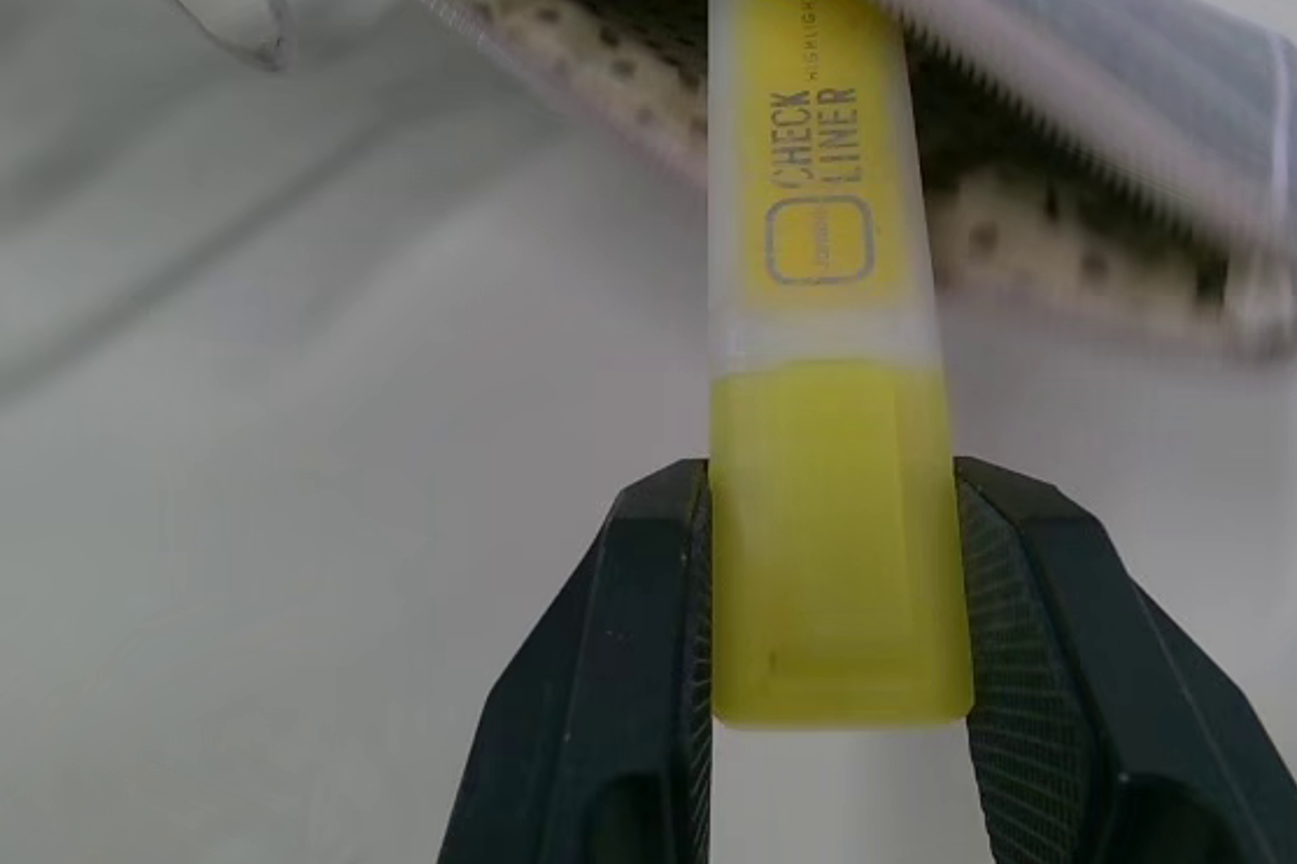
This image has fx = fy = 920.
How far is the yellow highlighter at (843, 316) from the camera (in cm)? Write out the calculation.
Real size ≈ 2.4 cm
Edges: (710, 319), (933, 315)
Size in the image = sqrt((933 - 710)^2 + (319 - 315)^2) = 223 px
Distance = focal length * real size / size in the image = 920 * 2.4 / 223 = 9.9 cm
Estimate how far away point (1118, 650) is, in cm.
6.4
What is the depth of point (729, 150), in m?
0.106
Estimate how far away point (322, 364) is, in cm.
17.6
